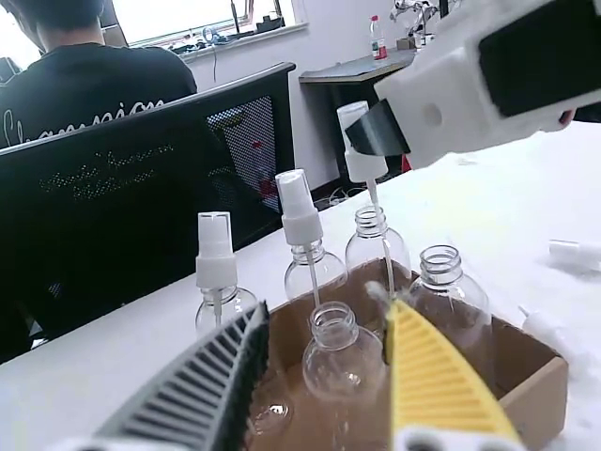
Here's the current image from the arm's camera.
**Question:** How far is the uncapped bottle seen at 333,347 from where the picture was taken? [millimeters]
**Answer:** 195 mm

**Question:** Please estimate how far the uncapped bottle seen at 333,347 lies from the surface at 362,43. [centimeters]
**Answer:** 309.5 cm

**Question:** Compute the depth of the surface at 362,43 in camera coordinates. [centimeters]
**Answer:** 296.1 cm

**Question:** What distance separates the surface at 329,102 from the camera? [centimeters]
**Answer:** 285.8 cm

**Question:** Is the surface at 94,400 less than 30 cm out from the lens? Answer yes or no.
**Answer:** No

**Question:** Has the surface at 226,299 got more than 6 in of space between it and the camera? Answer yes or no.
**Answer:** Yes

